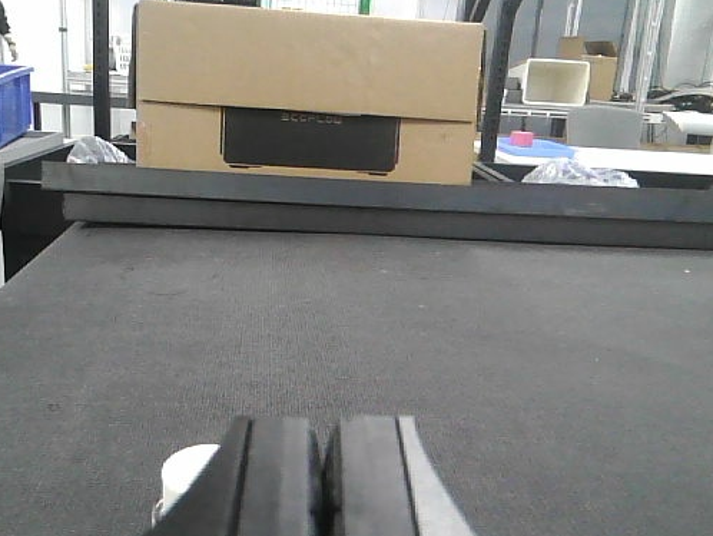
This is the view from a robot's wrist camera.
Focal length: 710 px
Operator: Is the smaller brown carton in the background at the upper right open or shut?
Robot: Open
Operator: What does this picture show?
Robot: A gripper reaches over a dark grey work surface with a small white object beside it, while a large cardboard box sits behind in a cluttered workshop.
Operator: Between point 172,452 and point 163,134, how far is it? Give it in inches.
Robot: 25.5
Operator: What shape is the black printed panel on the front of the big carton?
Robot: A wide rectangle
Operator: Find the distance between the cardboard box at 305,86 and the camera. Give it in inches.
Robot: 38.4
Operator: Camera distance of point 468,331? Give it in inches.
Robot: 26.1
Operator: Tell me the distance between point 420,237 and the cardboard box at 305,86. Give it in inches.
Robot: 10.3
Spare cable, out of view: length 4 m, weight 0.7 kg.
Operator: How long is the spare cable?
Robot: The spare cable is 4 m long.
